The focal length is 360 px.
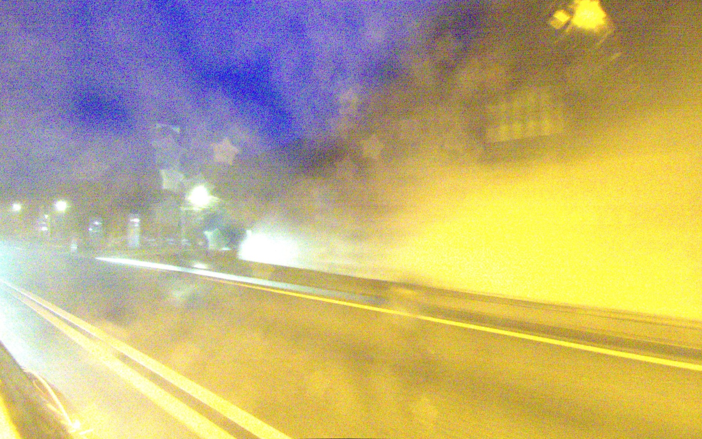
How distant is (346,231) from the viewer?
9364 millimetres

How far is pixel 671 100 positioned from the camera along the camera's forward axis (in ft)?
16.1

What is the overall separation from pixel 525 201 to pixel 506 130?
124 centimetres

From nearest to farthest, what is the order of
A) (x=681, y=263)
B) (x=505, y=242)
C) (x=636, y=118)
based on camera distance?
1. (x=681, y=263)
2. (x=636, y=118)
3. (x=505, y=242)

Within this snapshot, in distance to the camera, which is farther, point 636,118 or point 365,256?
point 365,256

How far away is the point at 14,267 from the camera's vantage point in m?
12.8

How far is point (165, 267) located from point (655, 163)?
12326mm

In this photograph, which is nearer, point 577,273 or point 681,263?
point 681,263

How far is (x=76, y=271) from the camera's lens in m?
11.6

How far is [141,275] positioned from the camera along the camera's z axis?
1043 cm

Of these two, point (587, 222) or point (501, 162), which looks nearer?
point (587, 222)

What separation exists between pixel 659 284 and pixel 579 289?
36.6 inches

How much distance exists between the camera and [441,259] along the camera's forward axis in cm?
727

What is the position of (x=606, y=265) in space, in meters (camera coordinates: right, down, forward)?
(3.84, 0.67, 5.36)

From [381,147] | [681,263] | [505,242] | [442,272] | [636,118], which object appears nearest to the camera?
[681,263]

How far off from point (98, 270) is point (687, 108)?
14.8 metres

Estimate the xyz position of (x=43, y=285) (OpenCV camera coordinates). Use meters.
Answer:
(-7.30, 1.58, 8.82)

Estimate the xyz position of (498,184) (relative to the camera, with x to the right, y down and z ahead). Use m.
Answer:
(2.75, -0.59, 6.54)

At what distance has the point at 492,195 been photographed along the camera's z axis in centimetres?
664

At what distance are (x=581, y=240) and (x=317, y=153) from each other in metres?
6.71

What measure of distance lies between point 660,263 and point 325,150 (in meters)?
7.29

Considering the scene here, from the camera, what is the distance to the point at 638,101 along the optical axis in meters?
5.13

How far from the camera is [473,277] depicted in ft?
22.1
